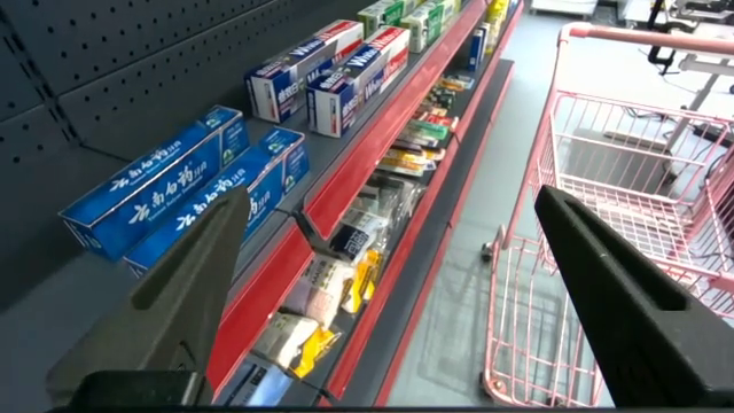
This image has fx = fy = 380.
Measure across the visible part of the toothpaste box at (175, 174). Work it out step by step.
Actual size ≈ 18.2 cm
Edges: (80, 241), (244, 126)
Size in pixels = sqrt((244 - 80)^2 + (241 - 126)^2) = 200 px
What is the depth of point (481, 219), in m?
1.612
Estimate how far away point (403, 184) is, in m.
0.957
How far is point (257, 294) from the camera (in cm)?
30.4
